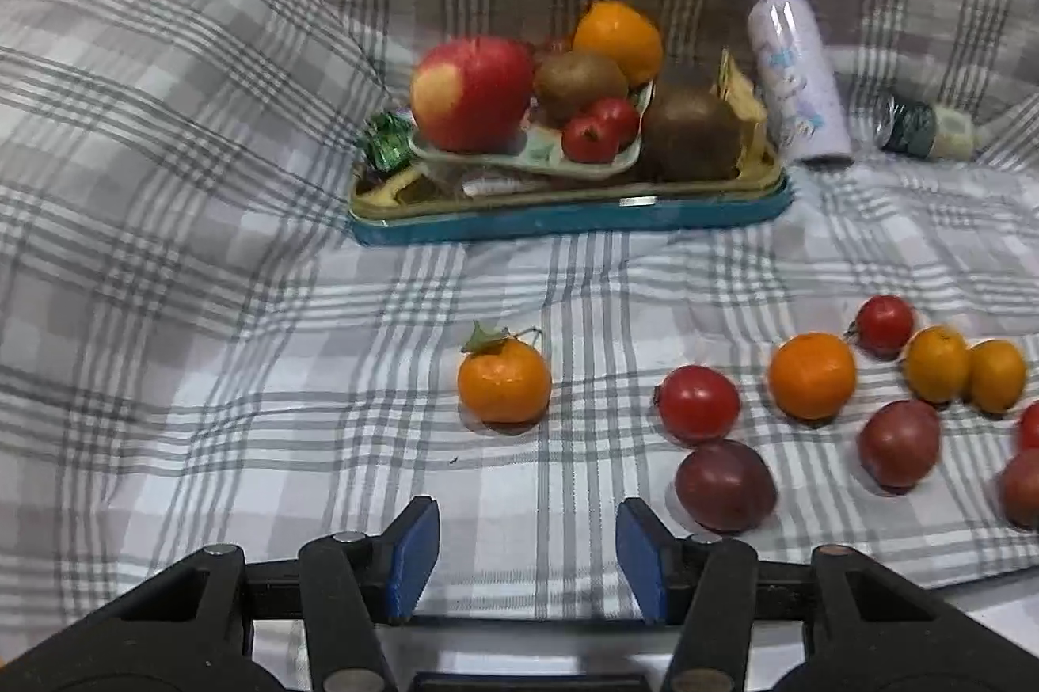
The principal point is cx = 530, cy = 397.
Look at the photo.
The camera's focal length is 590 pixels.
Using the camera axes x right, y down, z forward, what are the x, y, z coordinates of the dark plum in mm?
(76, 43, 216)
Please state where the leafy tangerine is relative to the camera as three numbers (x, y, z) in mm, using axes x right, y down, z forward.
(-11, 4, 255)
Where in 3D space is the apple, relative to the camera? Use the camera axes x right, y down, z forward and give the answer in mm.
(-34, -160, 310)
